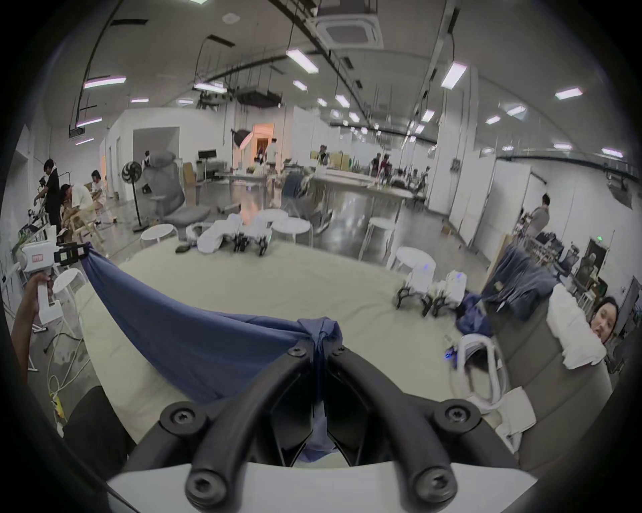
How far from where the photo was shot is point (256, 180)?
2503 millimetres

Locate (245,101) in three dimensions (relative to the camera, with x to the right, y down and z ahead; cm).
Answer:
(-271.6, -562.2, 496.4)

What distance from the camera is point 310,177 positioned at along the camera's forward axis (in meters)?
2.21

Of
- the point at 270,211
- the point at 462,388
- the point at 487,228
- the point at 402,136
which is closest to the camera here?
the point at 462,388

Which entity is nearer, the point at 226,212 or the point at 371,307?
the point at 371,307

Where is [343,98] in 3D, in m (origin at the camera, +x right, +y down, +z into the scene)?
(0.829, -5.925, 5.445)

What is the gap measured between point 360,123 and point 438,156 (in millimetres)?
3295

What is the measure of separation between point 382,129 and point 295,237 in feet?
22.49

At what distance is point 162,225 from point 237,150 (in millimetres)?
6450

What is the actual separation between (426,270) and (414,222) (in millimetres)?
3743

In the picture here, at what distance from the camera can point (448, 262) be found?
232.1 centimetres

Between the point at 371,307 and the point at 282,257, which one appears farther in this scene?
the point at 282,257

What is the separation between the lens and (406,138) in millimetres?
5510

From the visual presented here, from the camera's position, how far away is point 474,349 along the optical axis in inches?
17.10

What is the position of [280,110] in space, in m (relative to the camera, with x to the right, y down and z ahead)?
(-1.537, -5.506, 5.645)

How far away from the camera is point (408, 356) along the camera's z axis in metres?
0.53

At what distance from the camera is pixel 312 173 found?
2299 millimetres

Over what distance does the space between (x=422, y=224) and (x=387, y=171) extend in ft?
10.76

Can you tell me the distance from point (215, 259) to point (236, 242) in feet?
0.54

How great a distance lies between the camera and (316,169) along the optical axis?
265.8 centimetres

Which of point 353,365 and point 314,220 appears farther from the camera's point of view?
point 314,220

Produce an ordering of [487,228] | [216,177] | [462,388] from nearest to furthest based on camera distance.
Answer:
[462,388] → [487,228] → [216,177]

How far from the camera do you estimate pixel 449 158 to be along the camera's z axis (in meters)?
4.20
